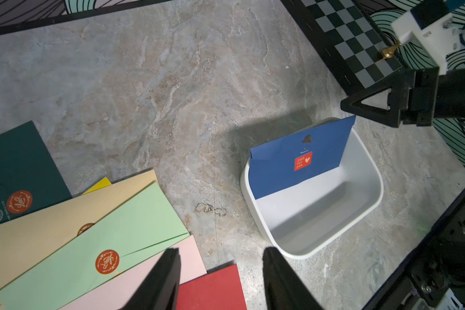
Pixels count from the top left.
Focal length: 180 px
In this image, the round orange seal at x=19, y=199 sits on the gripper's left.
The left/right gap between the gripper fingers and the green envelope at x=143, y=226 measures 12.1 centimetres to the left.
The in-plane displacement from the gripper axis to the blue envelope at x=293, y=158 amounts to 12.2 centimetres to the right and 6.0 centimetres down.
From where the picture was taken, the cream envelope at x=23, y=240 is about 25.4 centimetres away.
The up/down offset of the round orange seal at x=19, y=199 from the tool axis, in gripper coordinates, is 8.7 centimetres down.
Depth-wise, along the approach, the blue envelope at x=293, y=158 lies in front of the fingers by 20.6 centimetres.
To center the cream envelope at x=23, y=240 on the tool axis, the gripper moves 27.9 centimetres to the left and 13.0 centimetres down.
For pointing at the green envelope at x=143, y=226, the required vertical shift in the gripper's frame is down.
